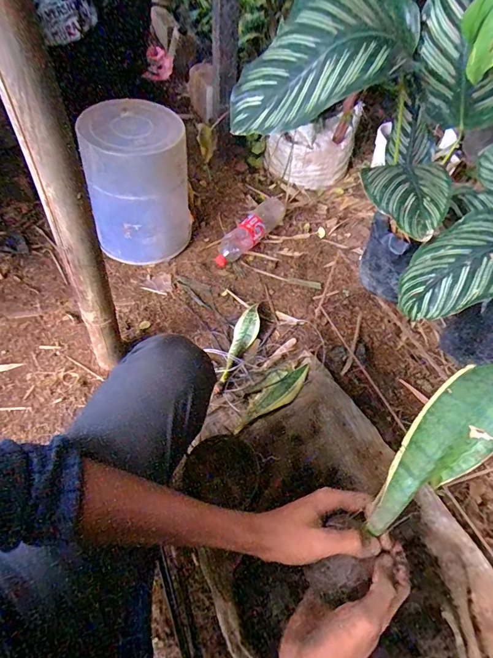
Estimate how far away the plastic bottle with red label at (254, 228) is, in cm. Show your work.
Opposite edges: (215, 263), (283, 202)
True span ~ 29.5 cm
Apparent span = sqrt((283 - 215)**2 + (263 - 202)**2) = 91 px
Focal length ~ 380 px
Distance from the camera = focal length * true span / apparent span = 380 * 29.5 / 91 = 123.2 cm
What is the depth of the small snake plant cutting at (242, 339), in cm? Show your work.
Opposite edges: (251, 305), (225, 382)
True span ~ 21.6 cm
Apparent span = sqrt((251 - 225)**2 + (382 - 305)**2) = 81 px
Distance from the camera = focal length * true span / apparent span = 380 * 21.6 / 81 = 101.3 cm
